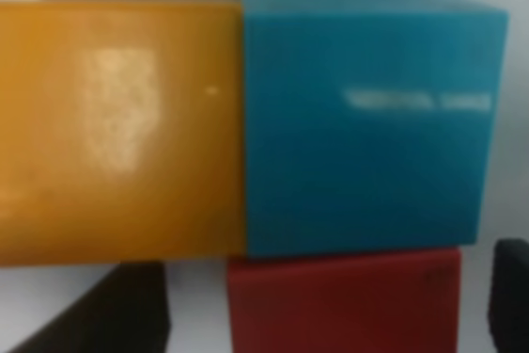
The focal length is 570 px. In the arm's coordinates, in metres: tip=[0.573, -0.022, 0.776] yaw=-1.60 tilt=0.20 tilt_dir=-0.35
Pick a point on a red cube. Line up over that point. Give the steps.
Red cube: pixel (342, 302)
Spot straight below the gripper: (314, 271)
Gap right in the image ≈ 0.003 m
Gap up in the image ≈ 0.003 m
Image right, in the arm's axes = (cos(yaw), sin(yaw)) = (cos(-1.60), sin(-1.60)) = (-0.029, -1.000)
Image up, in the arm's axes = (-sin(yaw), cos(yaw)) = (1.000, -0.029)
Move = gap right × image right + gap up × image up = 0.003 × (-0.029, -1.000) + 0.003 × (1.000, -0.029) = (0.003, -0.003) m
Target = tip + move = (0.573, -0.022) + (0.003, -0.003) = (0.576, -0.025) m
Length of the move = √(0.003² + (-0.003)²) = 0.004 m
Lined up already (within 0.02 m)? 0.004 < 0.02, so yes
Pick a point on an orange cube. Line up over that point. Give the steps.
Orange cube: pixel (112, 128)
Spot straight below the gripper: (314, 271)
Gap right in the image ≈ -0.035 m
Gap up in the image ≈ 0.035 m
Image right, in the arm's axes = (cos(yaw), sin(yaw)) = (cos(-1.60), sin(-1.60)) = (-0.029, -1.000)
Image up, in the arm's axes = (-sin(yaw), cos(yaw)) = (1.000, -0.029)
Move = gap right × image right + gap up × image up = -0.035 × (-0.029, -1.000) + 0.035 × (1.000, -0.029) = (0.036, 0.034) m
Target = tip + move = (0.573, -0.022) + (0.036, 0.034) = (0.609, 0.012) m
Length of the move = √(0.036² + 0.034²) = 0.050 m
Lined up already (within 0.02 m)? 0.050 ≥ 0.02, so no
